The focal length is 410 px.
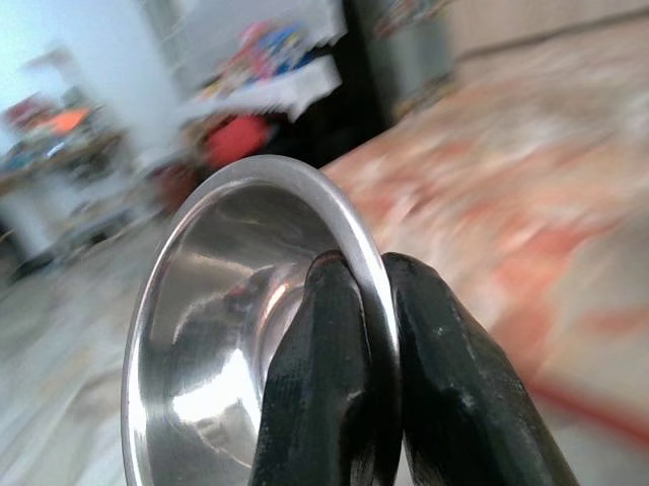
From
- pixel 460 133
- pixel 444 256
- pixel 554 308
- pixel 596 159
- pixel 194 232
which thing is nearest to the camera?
pixel 194 232

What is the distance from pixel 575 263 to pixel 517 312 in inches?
1.99

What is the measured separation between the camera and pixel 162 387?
15.0 cm

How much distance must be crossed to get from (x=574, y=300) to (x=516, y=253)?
0.051 m

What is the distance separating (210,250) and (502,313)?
0.151 metres

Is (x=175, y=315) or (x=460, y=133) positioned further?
(x=460, y=133)

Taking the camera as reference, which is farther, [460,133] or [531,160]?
[460,133]

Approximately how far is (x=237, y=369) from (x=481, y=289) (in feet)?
0.473

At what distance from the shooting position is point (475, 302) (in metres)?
0.222

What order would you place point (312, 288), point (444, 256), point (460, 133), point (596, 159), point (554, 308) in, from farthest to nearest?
1. point (460, 133)
2. point (596, 159)
3. point (444, 256)
4. point (554, 308)
5. point (312, 288)

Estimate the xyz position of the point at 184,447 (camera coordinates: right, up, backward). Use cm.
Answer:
(-5.0, -7.5, -14.4)

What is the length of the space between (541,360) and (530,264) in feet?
0.238

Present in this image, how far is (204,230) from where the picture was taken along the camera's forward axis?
14.2 cm

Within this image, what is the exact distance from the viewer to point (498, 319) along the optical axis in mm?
207

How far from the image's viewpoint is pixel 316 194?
92mm

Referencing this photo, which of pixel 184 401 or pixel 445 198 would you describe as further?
pixel 445 198

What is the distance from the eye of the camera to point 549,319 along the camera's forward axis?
0.197 m

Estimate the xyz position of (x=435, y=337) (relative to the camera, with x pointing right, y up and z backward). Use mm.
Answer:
(17, -16, -63)

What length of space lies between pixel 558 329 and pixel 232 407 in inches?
5.94

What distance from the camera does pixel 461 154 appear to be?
1.381 ft

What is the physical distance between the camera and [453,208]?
0.323 m

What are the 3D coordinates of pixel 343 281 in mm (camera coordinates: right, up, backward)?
(4, -8, -75)

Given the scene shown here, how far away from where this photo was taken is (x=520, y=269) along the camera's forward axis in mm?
235
